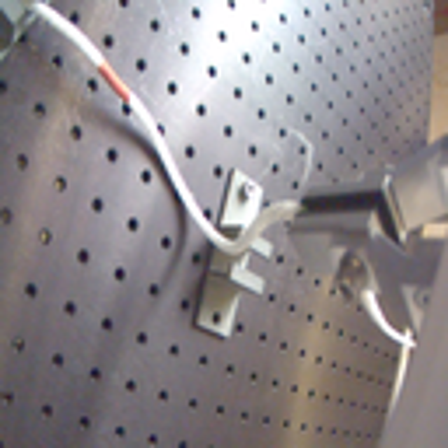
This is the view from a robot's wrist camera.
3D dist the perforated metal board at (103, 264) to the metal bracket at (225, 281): 3.3 inches.
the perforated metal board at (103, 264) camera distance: 8.2 inches.
